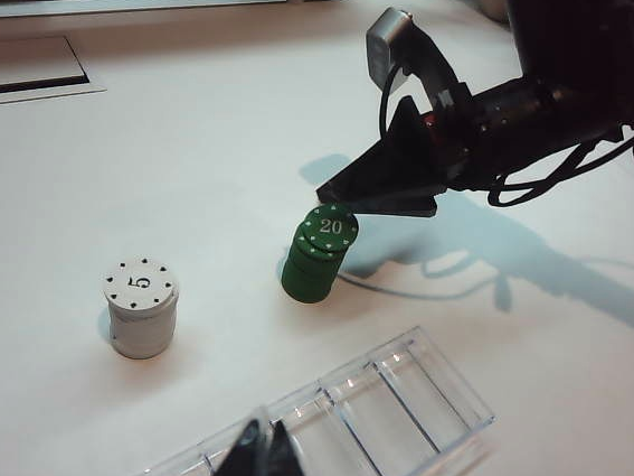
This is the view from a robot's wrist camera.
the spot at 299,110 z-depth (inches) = 21.5
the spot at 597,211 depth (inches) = 21.0
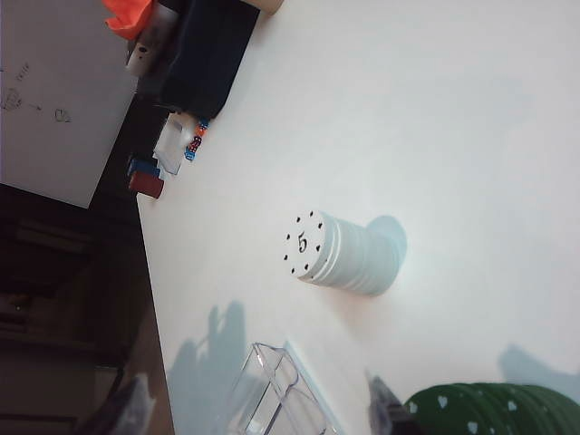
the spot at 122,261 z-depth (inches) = 124.3
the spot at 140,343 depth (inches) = 104.4
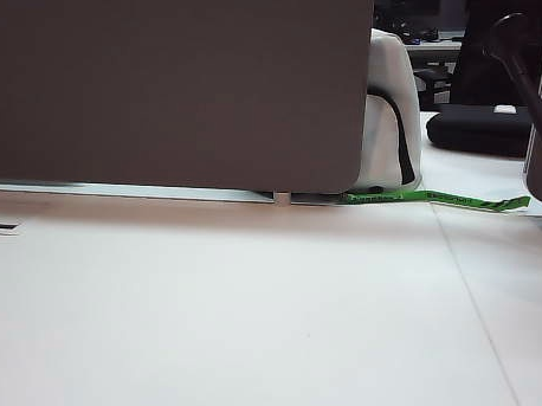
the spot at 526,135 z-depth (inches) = 38.6
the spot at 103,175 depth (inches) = 29.7
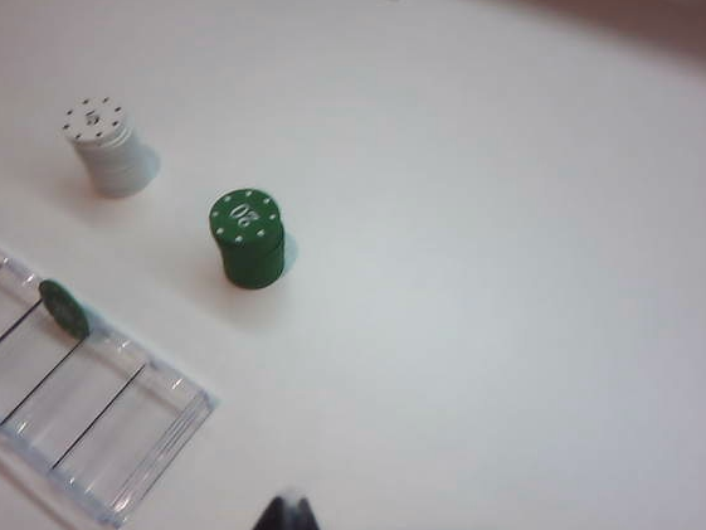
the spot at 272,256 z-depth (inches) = 13.1
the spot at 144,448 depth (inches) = 11.8
